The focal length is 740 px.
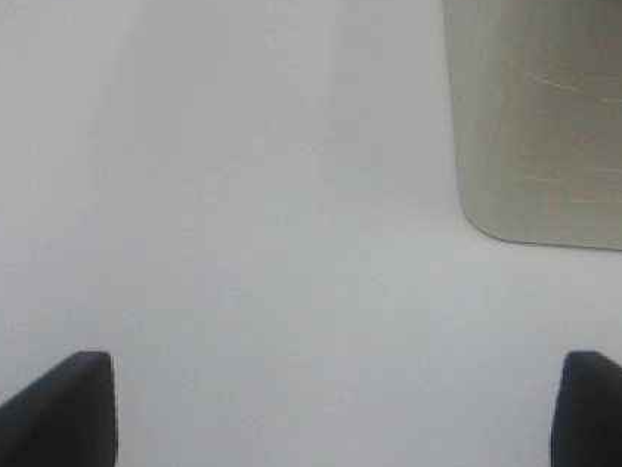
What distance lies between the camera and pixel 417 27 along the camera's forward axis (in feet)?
1.827

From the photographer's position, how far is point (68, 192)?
1.452 ft

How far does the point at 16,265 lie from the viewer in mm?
411

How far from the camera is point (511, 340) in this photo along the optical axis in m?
0.394

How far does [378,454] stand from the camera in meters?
0.353

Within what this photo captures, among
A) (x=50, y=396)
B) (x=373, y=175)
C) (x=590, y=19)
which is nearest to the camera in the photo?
(x=50, y=396)

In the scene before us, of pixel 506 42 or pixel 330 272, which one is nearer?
pixel 506 42

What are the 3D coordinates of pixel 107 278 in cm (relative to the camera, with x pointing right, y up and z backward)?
(-11.1, -2.4, -40.8)

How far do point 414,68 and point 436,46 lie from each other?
0.105ft

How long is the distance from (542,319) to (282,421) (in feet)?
0.501

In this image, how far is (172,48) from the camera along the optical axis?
1.734 feet

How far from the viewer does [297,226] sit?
435 mm

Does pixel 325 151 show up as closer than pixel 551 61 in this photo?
No

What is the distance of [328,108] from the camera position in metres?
0.498

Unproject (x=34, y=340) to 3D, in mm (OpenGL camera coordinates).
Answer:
(-140, -54, -383)

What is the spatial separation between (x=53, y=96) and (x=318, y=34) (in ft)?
0.628

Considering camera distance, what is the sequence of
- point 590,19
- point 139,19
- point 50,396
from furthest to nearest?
point 139,19
point 590,19
point 50,396

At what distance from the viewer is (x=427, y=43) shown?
1.792 feet

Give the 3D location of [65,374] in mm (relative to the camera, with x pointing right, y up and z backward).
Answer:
(-35, -20, -107)

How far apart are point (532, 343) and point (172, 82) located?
0.290 m

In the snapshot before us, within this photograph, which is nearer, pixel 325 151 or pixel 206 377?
pixel 206 377

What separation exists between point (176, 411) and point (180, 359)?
27mm
